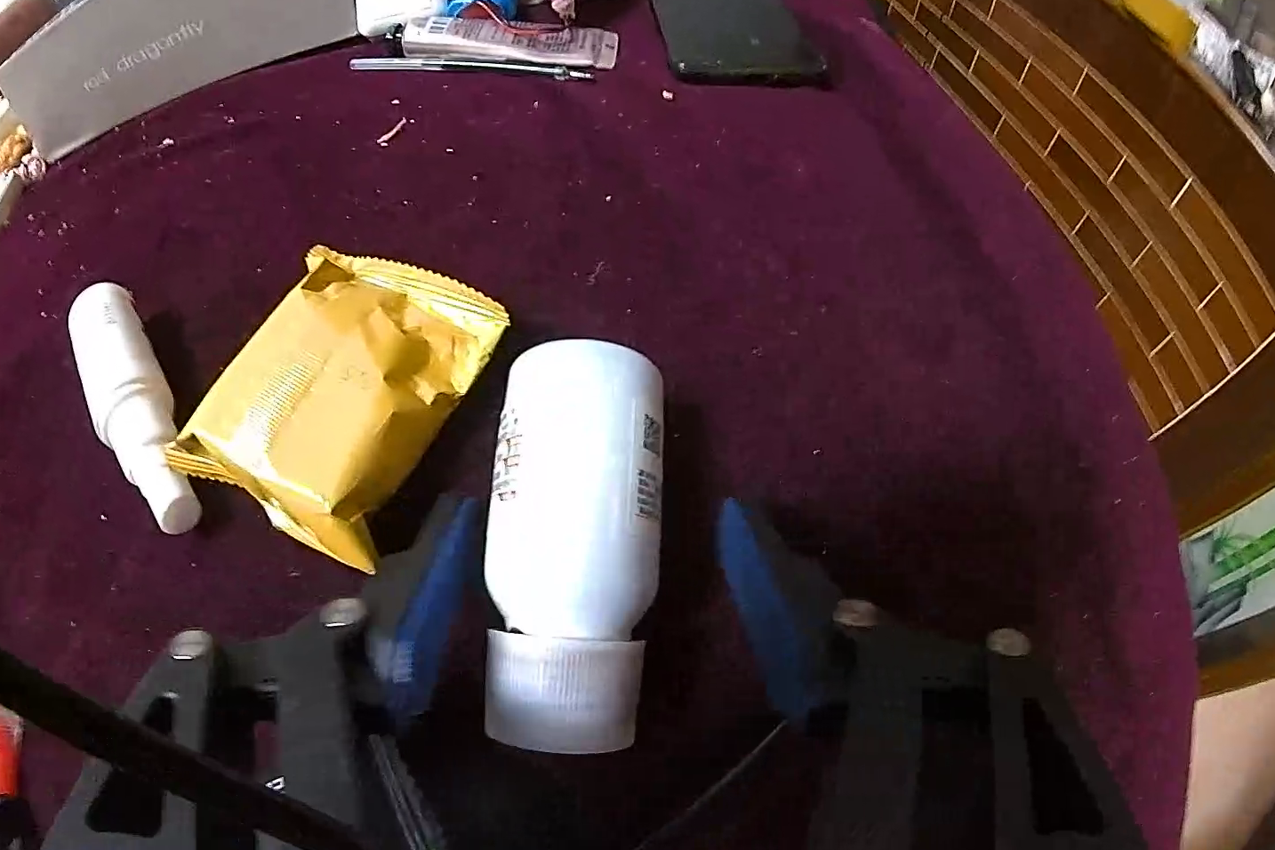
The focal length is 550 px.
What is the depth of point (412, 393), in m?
0.12
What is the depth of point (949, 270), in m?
0.16
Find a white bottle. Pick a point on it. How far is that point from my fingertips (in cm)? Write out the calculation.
Where the fingertips would meet: at (599, 522), depth ≈ 12.9 cm
White bottle: at (576, 486), depth ≈ 9.6 cm
Ahead = object depth - fingertip depth = 9.6 - 12.9 = -3.3 cm
Right of the fingertips ≈ -0.4 cm
Down from the fingertips ≈ -1.6 cm
Total distance = sqrt(ahead^2 + right^2 + down^2) = sqrt((-3.3)^2 + (-0.4)^2 + (-1.6)^2) = 3.7 cm
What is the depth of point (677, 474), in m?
0.13
